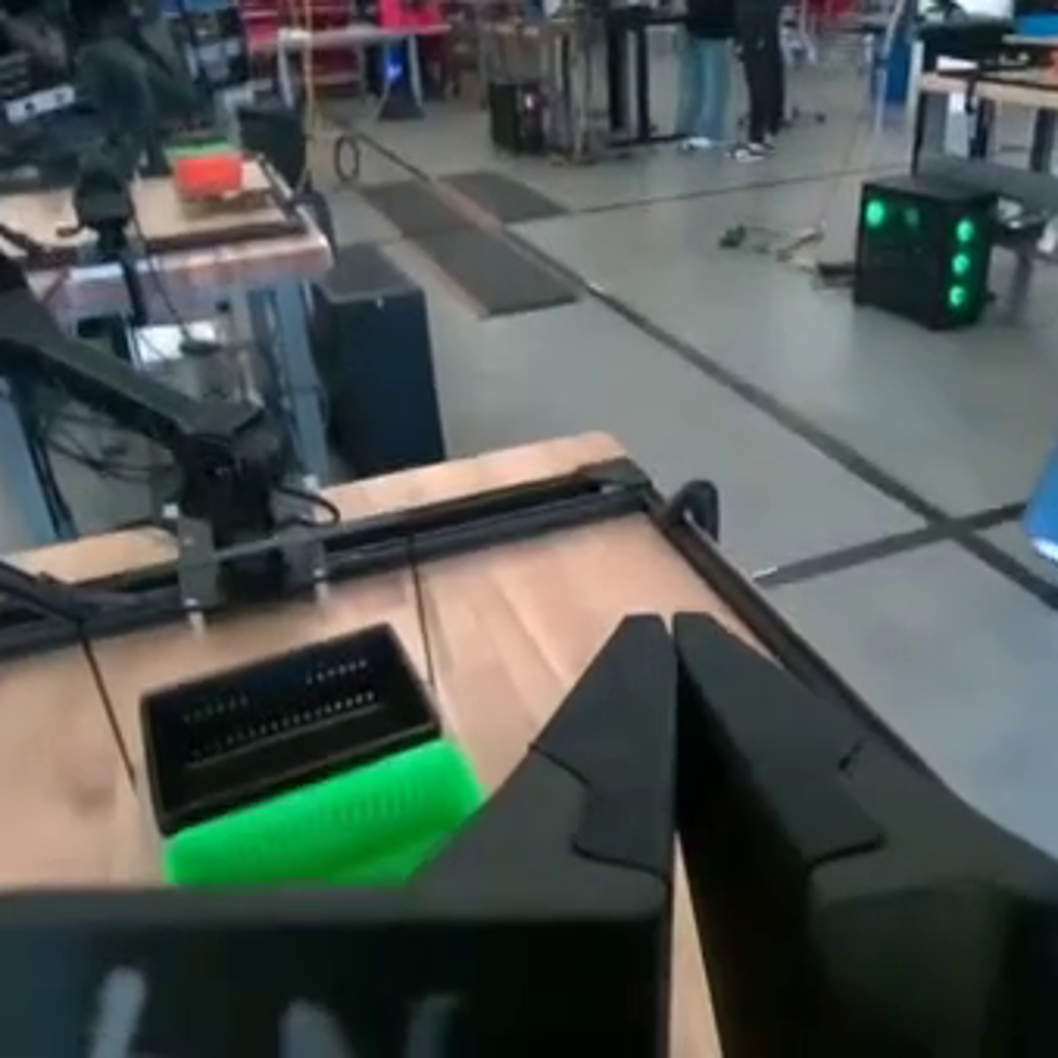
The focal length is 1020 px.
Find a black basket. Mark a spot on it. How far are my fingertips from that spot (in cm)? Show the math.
Where the fingertips would meet: pixel (676, 664), depth ≈ 10.9 cm
Black basket: pixel (276, 725), depth ≈ 64.2 cm
Forward = object depth - fingertip depth = 64.2 - 10.9 = 53.3 cm
Right of the fingertips ≈ -20.3 cm
Down from the fingertips ≈ 13.0 cm
Distance = √(forward² + right² + down²) = √(53.3² + (-20.3)² + 13.0²) = 58.5 cm
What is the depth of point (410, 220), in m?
5.576
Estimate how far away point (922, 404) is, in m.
3.325
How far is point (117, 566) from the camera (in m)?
0.959
